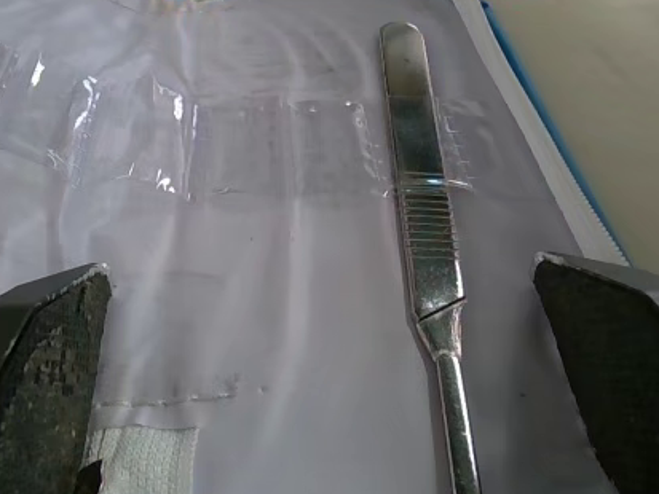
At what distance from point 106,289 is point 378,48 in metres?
0.090

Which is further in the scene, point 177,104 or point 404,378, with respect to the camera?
point 177,104

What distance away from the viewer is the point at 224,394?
88 mm

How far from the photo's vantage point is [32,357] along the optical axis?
6.6 centimetres

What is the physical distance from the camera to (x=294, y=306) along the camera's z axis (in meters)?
0.097

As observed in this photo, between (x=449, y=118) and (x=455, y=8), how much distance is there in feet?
0.162

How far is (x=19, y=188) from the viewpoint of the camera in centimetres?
10.6

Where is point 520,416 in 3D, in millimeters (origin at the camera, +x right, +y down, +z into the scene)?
(26, 23, 90)

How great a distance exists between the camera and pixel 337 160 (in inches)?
4.71

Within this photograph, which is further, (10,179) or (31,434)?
(10,179)

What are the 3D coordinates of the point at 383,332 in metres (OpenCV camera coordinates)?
(0.008, 0.013, 0.096)

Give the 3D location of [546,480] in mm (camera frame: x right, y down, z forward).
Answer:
(27, 30, 84)

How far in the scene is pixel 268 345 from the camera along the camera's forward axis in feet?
0.305

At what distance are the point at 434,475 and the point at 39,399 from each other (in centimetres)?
4.9

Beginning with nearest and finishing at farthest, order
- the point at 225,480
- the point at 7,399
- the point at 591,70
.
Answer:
the point at 7,399
the point at 225,480
the point at 591,70

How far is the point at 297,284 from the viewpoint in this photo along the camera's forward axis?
0.328 ft

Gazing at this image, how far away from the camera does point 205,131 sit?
0.123m

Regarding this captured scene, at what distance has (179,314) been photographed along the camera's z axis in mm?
96

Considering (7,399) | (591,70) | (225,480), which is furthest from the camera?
(591,70)

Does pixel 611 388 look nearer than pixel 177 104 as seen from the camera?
Yes

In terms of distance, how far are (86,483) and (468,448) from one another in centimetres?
4.9

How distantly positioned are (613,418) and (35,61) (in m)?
0.123
